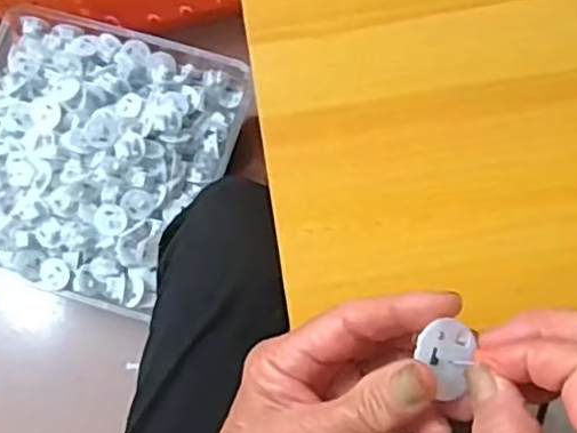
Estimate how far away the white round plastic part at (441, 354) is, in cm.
28.5
